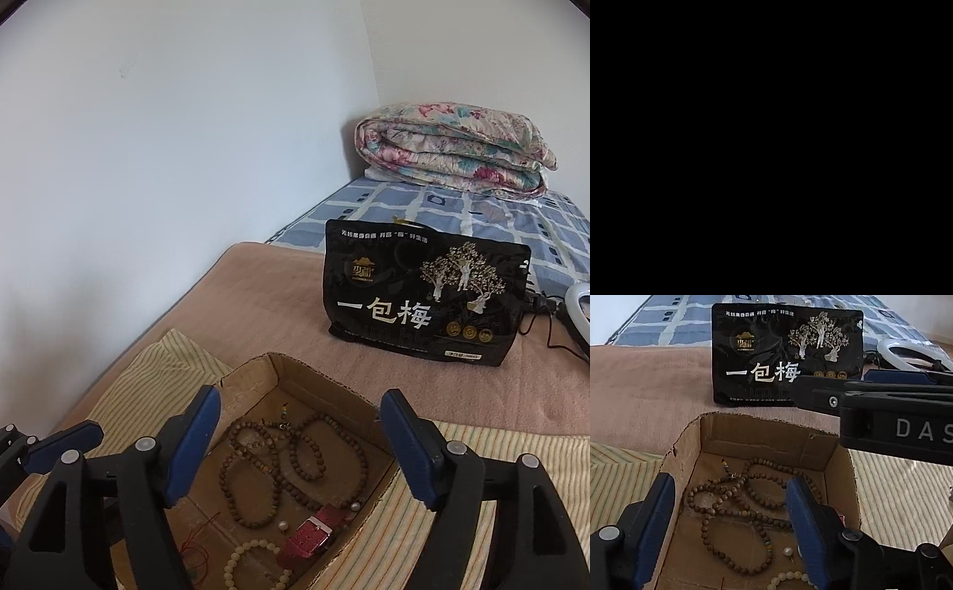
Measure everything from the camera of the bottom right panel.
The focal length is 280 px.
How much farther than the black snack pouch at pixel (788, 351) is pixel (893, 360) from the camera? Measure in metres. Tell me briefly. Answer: 0.152 metres more distance.
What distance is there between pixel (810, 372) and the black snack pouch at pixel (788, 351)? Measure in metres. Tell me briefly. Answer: ~0.047 metres
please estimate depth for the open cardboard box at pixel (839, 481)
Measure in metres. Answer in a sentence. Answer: Its depth is about 0.285 metres.
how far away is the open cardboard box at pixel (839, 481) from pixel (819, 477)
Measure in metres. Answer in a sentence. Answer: I get 0.045 metres.
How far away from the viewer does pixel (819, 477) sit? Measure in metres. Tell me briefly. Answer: About 0.327 metres.
